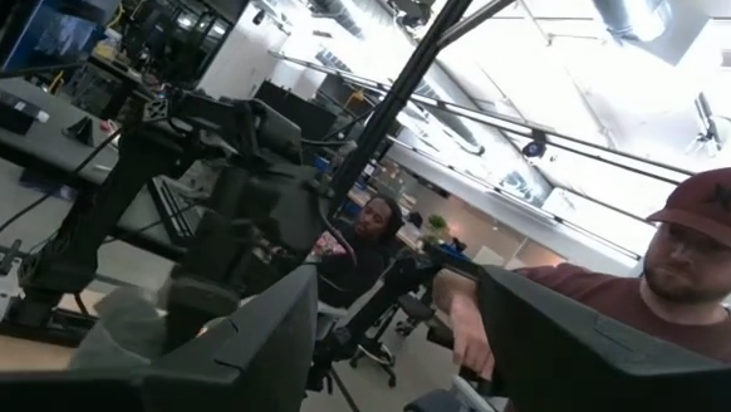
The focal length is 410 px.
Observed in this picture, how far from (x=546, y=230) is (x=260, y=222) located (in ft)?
18.320

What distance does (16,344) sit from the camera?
61.6 cm

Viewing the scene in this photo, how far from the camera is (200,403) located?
4.5 cm

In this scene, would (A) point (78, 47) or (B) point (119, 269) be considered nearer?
(A) point (78, 47)

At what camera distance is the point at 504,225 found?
5497 millimetres

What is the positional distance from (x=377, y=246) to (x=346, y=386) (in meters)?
1.445

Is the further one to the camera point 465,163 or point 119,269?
point 465,163

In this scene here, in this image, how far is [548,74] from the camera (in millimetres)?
3966

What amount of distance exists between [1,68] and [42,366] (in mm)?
670

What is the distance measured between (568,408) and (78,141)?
1373 mm

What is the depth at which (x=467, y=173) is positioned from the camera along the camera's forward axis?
5692 millimetres

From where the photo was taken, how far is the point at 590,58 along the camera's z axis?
3398mm

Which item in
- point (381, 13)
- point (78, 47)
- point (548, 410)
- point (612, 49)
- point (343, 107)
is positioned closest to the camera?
point (548, 410)

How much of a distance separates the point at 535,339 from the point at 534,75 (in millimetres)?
4603

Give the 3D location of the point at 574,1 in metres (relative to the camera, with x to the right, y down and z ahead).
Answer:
(1.516, -1.482, 2.967)

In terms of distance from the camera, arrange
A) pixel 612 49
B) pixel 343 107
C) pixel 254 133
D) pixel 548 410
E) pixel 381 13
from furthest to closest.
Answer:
pixel 343 107
pixel 381 13
pixel 612 49
pixel 254 133
pixel 548 410

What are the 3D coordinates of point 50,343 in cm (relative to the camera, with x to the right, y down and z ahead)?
(-52.5, 23.0, 65.7)

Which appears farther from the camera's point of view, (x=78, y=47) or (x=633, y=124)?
(x=633, y=124)

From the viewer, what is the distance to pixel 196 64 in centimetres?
503.2

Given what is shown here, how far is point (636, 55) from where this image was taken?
2314mm

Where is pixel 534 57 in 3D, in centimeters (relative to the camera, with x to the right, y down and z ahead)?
(158.7, -140.1, 385.1)

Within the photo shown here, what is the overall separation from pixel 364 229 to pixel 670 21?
6.688 feet

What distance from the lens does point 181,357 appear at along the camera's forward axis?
61 mm
